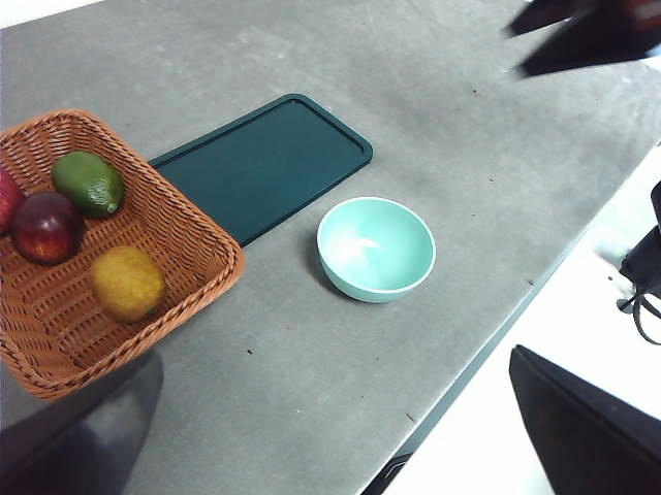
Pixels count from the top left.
From the dark red fruit located at 46,227, how far is the black tray located at 263,165? Measure in cm. 24.7
From the surface at 536,93, how far is the worktop located at 465,155? Measure in cm. 22.2
From the bowl located at 375,249, how far is the golden oval fruit located at 126,284? Measure in cm. 25.4
From the wicker basket located at 62,309, how far is the surface at 326,190? Measure in cm. 30.4
From the green fruit located at 89,183, how far is the surface at 462,52? Measure in cm. 63.8
